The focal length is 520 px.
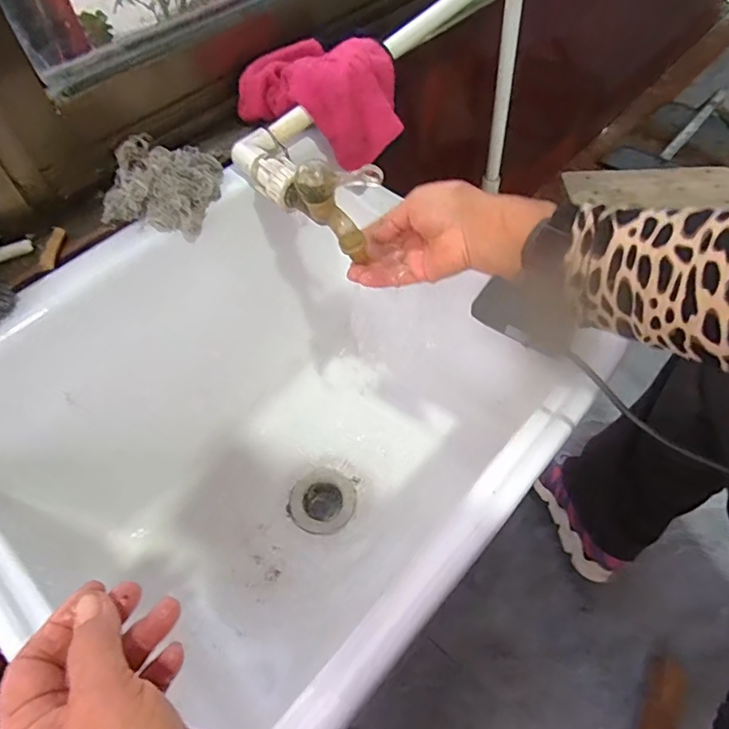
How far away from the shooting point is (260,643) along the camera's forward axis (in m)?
0.556

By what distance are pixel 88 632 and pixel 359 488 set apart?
0.452m

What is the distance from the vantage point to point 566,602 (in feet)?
2.502

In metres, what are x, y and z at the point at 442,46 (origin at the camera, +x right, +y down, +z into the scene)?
(0.146, -0.593, 0.968)

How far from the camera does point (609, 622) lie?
744mm

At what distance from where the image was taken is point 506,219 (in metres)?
0.395

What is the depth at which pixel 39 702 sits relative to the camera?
224mm

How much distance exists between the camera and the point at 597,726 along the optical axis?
26.73 inches

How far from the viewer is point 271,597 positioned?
59.2cm

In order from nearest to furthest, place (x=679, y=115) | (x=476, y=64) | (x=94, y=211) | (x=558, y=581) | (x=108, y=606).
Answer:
(x=108, y=606)
(x=94, y=211)
(x=558, y=581)
(x=476, y=64)
(x=679, y=115)

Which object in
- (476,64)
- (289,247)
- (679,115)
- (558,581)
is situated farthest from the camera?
(679,115)

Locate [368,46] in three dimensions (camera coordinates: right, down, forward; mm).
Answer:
(4, -325, 531)

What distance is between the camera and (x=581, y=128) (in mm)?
1720

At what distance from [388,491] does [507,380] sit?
20.5 centimetres

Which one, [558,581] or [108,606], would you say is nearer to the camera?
[108,606]

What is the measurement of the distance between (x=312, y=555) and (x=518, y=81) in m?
1.581

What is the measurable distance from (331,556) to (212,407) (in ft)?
0.764

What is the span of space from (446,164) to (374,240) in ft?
2.512

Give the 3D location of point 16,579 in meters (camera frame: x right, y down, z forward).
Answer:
(-0.253, 0.157, 0.378)

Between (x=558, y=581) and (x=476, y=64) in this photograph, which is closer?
(x=558, y=581)

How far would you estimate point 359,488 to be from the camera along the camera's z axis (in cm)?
67.0

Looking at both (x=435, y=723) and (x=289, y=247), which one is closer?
(x=289, y=247)

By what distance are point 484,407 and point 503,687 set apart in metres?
0.391
